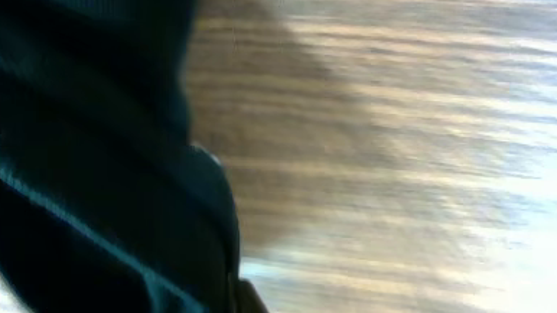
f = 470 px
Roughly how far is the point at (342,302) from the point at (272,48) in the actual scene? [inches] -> approx. 2.8 inches
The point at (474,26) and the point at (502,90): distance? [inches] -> approx. 0.6 inches
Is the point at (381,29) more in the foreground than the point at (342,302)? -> yes
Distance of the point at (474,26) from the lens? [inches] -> approx. 3.7 inches
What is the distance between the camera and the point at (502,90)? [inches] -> approx. 3.9 inches
